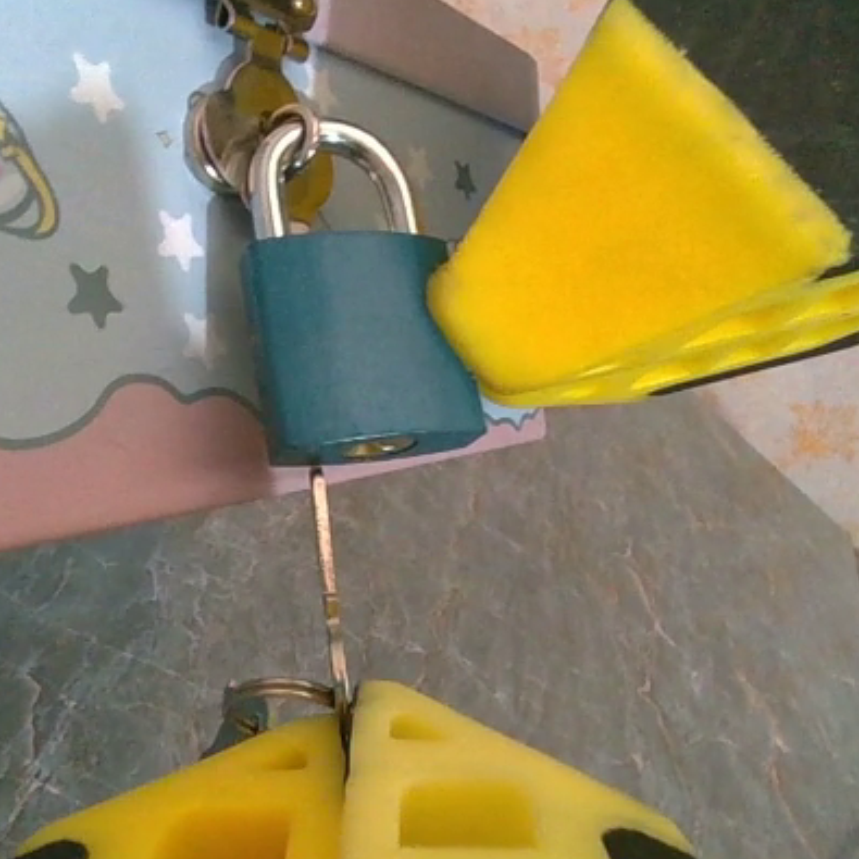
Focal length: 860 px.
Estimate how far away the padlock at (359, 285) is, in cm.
9.8
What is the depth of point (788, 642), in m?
0.420
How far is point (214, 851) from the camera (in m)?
0.073
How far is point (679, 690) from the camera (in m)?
0.328
